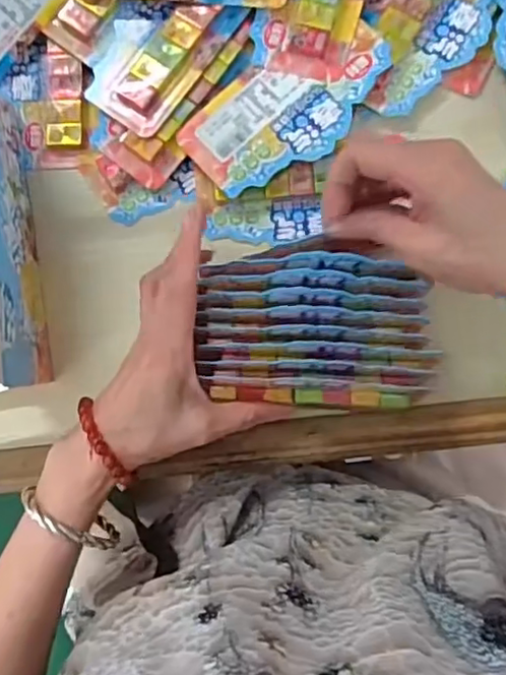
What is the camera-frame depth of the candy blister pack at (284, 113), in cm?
42.2
